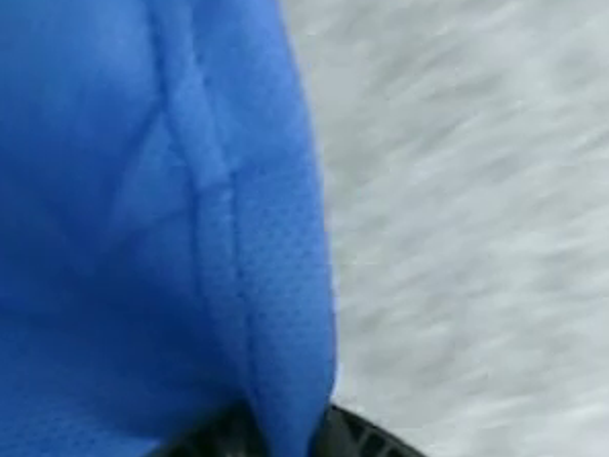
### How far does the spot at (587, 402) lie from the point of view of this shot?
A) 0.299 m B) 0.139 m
B)

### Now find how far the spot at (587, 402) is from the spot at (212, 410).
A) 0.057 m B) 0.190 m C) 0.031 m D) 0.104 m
A)

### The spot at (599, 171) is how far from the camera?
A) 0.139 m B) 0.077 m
A)

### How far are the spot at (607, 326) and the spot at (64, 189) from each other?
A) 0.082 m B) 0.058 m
A)

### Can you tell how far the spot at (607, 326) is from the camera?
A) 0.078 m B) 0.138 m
B)

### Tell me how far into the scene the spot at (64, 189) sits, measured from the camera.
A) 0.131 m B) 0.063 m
A)

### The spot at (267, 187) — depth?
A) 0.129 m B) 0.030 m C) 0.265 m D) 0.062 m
A)

